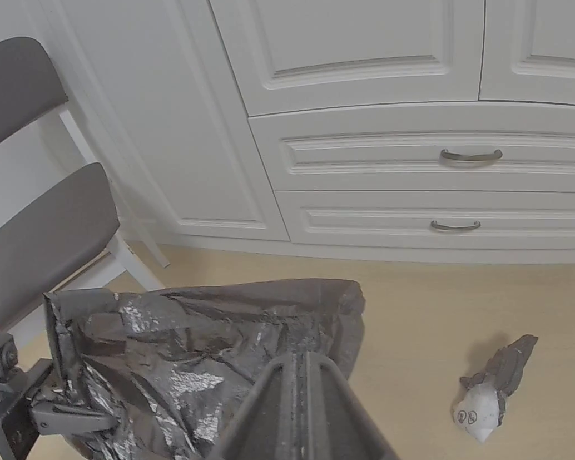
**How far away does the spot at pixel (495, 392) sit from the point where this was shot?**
40.9 centimeters

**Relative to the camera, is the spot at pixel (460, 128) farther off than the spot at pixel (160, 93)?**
no

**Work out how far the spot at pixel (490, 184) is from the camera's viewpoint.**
46.7 centimeters

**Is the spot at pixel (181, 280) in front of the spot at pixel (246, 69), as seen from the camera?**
no

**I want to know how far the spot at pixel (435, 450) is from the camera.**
43.0 centimeters

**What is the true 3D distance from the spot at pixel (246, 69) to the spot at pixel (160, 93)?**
20.1 centimeters

